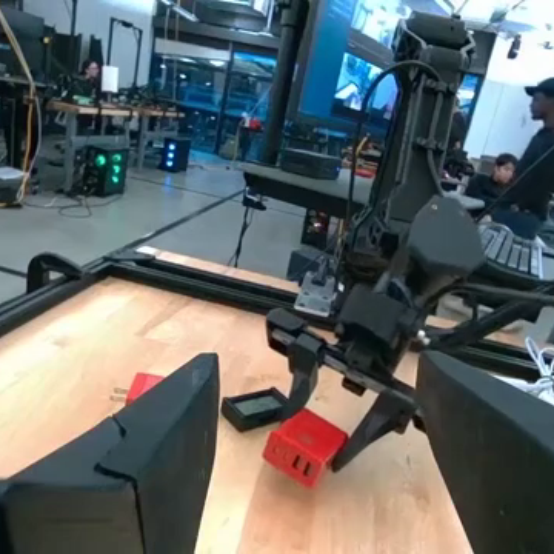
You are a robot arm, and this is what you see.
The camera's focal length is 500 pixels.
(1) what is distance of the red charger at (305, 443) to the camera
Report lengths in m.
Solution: 0.374 m
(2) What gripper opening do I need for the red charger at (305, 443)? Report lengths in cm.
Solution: 4.4 cm
